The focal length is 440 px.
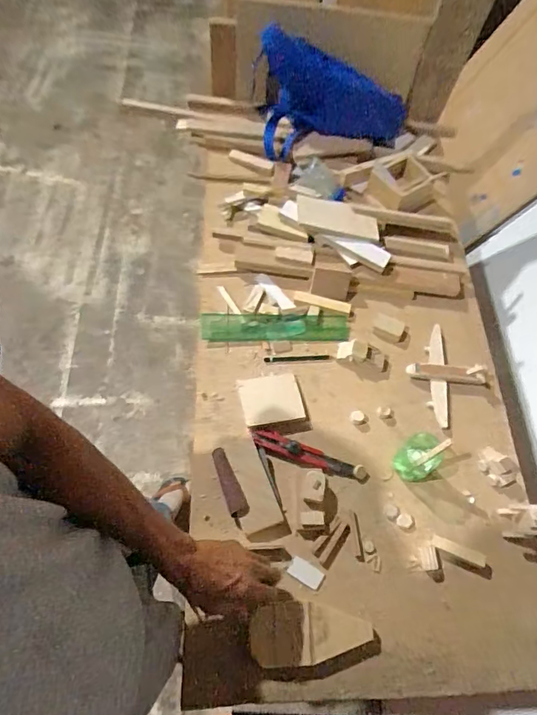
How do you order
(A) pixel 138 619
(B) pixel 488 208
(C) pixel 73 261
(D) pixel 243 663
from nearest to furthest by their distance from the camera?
1. (A) pixel 138 619
2. (D) pixel 243 663
3. (B) pixel 488 208
4. (C) pixel 73 261

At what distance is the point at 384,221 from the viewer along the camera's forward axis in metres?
0.89

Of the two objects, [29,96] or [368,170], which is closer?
[368,170]

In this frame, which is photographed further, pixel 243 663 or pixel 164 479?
pixel 164 479

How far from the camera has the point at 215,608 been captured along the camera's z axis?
48.3 cm

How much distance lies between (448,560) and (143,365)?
51.02 inches

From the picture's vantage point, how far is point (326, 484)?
645 mm

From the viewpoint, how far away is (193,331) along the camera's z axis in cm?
167.4

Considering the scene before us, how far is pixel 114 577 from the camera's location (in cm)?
39.1

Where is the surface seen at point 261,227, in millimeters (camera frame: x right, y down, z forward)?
(-9, -233, 863)

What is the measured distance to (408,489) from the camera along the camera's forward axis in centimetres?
64.8

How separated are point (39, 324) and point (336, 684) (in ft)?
5.32

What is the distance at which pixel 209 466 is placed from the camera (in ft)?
2.15

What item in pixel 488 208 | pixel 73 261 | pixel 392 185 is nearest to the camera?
pixel 392 185

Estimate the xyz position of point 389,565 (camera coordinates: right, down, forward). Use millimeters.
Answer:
(174, 301, 587)

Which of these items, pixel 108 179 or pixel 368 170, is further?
pixel 108 179

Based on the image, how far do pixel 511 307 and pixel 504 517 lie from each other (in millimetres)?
702

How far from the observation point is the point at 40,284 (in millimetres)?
1781

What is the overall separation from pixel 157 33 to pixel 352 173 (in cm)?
149.2

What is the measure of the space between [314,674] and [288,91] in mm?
1060

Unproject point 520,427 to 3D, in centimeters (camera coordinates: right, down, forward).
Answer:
(62.1, 17.7, 103.0)

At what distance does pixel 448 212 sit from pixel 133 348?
1158mm

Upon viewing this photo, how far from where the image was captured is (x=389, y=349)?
77.9 cm
